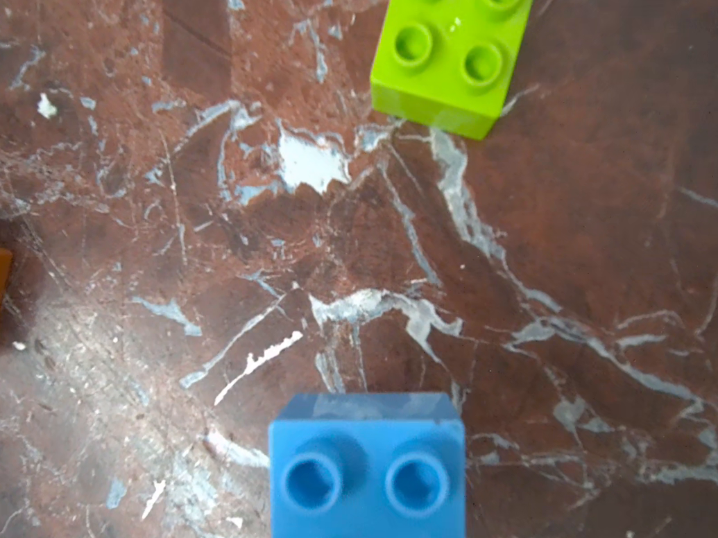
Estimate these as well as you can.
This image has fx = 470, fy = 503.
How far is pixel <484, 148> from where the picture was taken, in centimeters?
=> about 13.1 cm
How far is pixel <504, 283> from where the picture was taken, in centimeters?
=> about 13.0 cm
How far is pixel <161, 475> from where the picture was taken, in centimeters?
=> about 13.4 cm
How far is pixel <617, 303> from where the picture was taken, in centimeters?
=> about 12.8 cm
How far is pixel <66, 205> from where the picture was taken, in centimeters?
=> about 13.8 cm
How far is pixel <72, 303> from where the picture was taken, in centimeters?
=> about 13.7 cm
